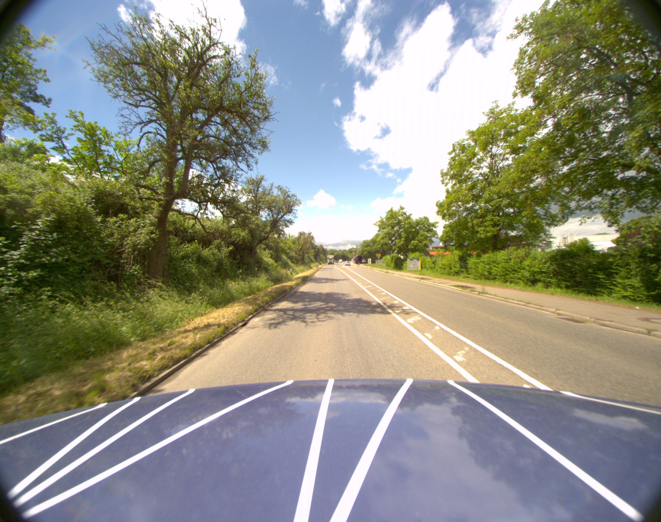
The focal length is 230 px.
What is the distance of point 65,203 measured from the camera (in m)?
5.99

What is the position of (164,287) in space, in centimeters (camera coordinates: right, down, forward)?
(-666, 96, 925)

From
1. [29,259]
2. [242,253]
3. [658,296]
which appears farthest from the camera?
[242,253]

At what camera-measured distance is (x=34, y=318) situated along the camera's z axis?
4848mm

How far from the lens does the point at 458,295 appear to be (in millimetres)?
10953

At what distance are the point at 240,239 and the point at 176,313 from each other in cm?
1107

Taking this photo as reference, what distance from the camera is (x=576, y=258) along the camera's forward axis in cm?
993

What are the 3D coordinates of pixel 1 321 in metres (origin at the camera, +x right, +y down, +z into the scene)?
(-5.70, 1.00, 4.00)

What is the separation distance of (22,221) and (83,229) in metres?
1.14

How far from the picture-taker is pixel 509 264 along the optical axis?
44.2 ft

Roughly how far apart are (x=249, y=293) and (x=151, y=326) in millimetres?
6520

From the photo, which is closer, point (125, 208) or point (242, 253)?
point (125, 208)

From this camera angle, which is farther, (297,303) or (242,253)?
(242,253)

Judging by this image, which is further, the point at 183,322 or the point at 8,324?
the point at 183,322

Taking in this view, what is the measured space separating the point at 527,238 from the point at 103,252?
23.8 metres

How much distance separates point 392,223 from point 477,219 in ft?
58.5

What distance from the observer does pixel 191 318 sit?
734 centimetres

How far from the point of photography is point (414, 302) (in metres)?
8.92

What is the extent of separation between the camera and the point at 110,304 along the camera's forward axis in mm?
6389

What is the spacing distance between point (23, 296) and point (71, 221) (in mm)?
2919

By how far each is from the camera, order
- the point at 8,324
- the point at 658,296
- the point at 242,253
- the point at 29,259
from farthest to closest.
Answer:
1. the point at 242,253
2. the point at 658,296
3. the point at 29,259
4. the point at 8,324

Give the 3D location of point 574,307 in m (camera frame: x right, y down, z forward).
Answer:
(7.95, 1.43, 7.59)

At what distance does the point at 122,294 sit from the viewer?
7.46 m
